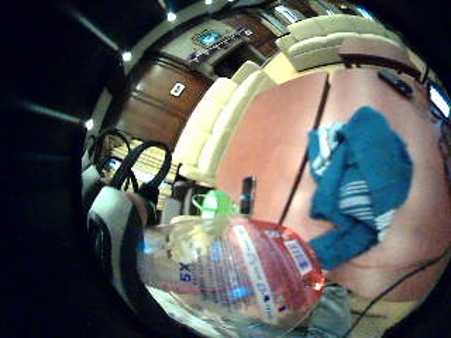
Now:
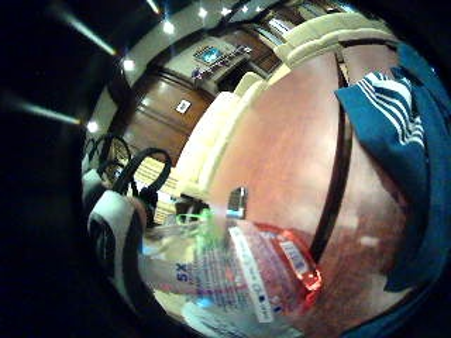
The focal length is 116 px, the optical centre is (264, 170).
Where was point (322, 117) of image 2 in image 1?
[299, 143]
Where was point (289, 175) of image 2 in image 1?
[279, 172]
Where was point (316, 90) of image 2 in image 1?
[301, 119]
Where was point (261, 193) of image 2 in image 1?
[263, 180]
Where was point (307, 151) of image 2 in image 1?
[289, 161]
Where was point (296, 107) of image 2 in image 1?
[287, 128]
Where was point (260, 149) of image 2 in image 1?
[262, 152]
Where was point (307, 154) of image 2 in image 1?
[289, 163]
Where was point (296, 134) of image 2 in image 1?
[285, 149]
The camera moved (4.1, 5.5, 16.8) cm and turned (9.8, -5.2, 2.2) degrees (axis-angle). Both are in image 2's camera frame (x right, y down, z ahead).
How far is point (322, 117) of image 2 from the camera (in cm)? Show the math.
In image 1: (299, 143)
Lens distortion: too large to triangulate
Depth ≈ 15.6 cm
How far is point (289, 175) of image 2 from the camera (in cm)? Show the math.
In image 1: (279, 172)
Lens distortion: small
With the camera's turn undone = (279, 172) rotated by (-9.8, 5.2, -2.2) degrees = (291, 191)
Parallax in y = 191 − 175 = 16 px
Pixels from centre = 191 − 170 = 21 px
Depth = (focal length × move down − pixels from centre × move ahead) ÷ parallax = (116 × 5.5 − 21 × 16.8) ÷ 16 = (638 − 352.8) ÷ 16 = 285.2 ÷ 16 = 17.8 cm
